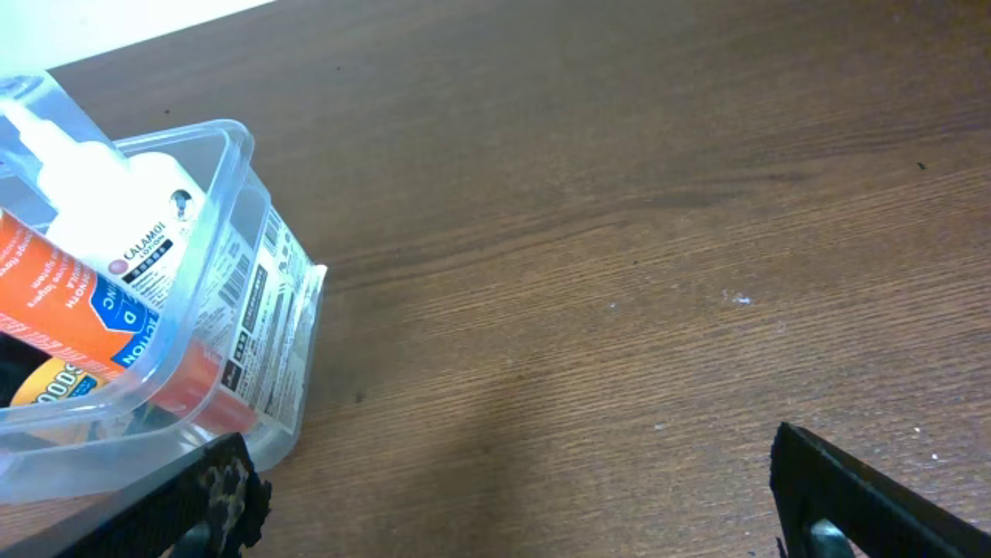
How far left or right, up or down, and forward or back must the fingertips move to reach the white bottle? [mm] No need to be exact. left by 145 millimeters; up by 17 millimeters; forward by 119 millimeters
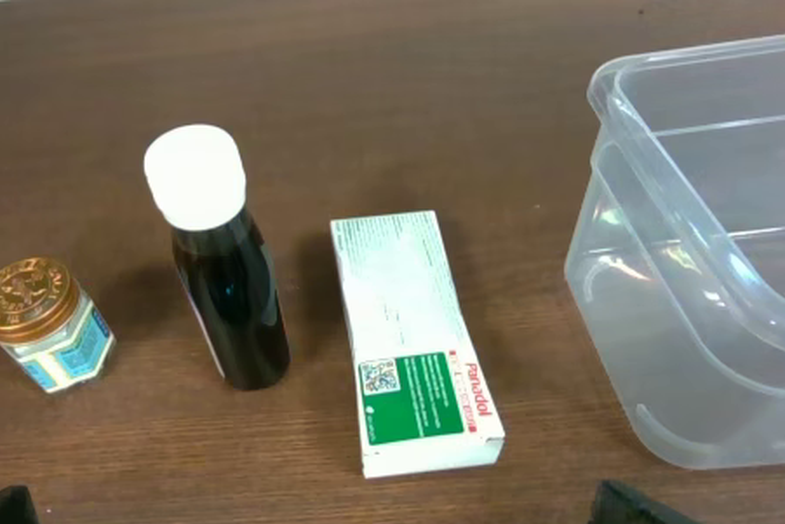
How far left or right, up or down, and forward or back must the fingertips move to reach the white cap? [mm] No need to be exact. left by 39 millimeters; up by 38 millimeters; forward by 106 millimeters
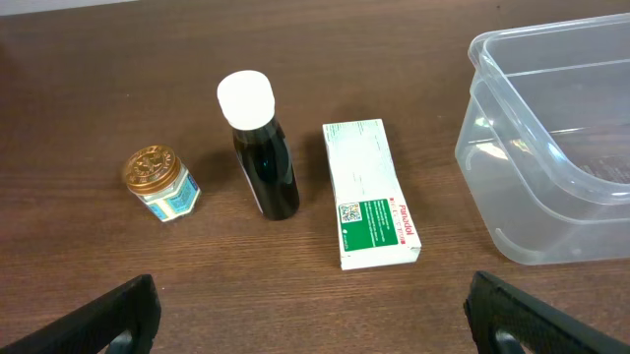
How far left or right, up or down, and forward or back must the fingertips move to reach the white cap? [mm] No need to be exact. left by 39 millimeters; up by 38 millimeters; forward by 106 millimeters
